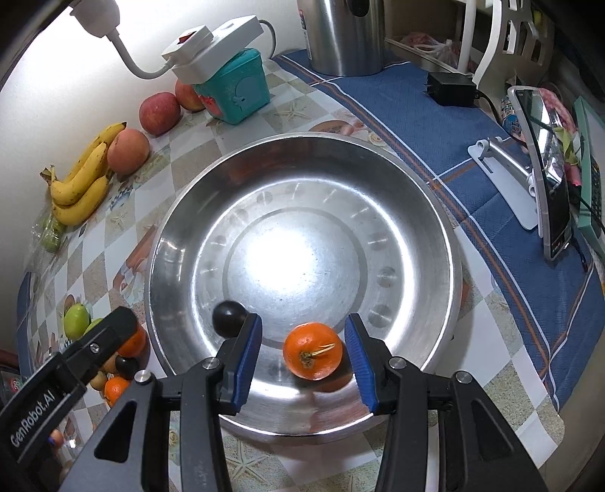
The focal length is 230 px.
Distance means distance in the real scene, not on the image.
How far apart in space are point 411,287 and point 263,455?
172 millimetres

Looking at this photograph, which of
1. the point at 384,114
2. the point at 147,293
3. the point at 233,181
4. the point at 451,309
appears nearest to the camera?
the point at 451,309

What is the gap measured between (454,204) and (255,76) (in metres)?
0.26

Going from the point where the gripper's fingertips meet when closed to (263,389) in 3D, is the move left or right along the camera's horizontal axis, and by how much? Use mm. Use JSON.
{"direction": "left", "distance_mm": 29}

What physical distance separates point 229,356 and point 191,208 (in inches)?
6.00

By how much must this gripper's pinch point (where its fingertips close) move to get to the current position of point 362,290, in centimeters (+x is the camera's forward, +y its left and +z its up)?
(3.5, -4.3, 1.5)

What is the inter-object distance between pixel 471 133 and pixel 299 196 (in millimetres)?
235

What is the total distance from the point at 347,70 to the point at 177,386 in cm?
39.6

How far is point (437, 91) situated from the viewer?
0.675ft

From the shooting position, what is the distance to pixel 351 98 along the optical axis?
24.0 cm

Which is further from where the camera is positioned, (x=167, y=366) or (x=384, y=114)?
(x=384, y=114)

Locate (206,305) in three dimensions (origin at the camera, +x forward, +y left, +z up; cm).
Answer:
(17.9, 7.8, -3.8)

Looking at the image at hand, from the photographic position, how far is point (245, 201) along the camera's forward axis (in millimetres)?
204

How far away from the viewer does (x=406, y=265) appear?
16.0 centimetres

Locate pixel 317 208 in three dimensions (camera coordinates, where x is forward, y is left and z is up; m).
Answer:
(0.192, -0.014, 0.043)

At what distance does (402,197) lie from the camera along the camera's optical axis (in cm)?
16.1

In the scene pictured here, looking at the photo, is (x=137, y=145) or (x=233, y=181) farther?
(x=137, y=145)

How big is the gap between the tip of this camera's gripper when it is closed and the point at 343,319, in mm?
42

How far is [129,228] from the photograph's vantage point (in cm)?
22.8

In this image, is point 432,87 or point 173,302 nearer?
point 173,302

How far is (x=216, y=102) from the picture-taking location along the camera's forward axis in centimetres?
21.8

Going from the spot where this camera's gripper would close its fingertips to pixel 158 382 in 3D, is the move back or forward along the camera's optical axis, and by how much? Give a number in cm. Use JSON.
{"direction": "back", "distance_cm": 6.6}

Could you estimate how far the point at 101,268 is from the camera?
219mm

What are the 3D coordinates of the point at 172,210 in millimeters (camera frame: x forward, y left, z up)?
(179, 113, 44)

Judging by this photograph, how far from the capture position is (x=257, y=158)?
0.19m

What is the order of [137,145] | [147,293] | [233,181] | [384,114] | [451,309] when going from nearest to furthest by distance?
1. [451,309]
2. [147,293]
3. [233,181]
4. [384,114]
5. [137,145]

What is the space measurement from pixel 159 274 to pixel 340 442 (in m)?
0.19
